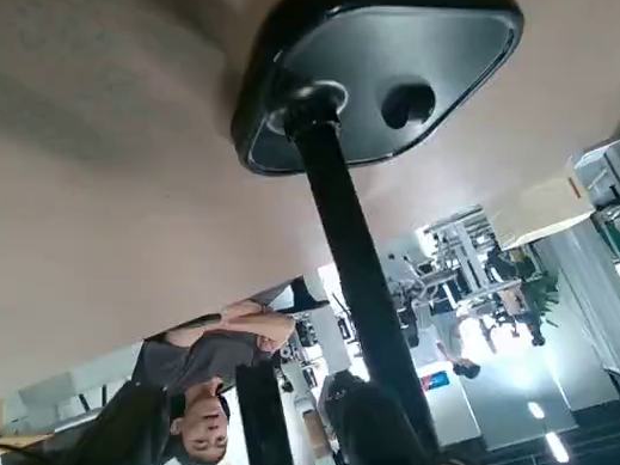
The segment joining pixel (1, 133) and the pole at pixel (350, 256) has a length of 15 cm.
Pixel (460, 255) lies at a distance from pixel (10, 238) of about 514 cm.
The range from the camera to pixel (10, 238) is 26 cm.
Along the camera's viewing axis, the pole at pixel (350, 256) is 19 cm out.
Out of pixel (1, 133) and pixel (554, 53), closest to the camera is pixel (1, 133).
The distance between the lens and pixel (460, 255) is 508 cm.
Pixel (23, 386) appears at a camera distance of 74 cm.
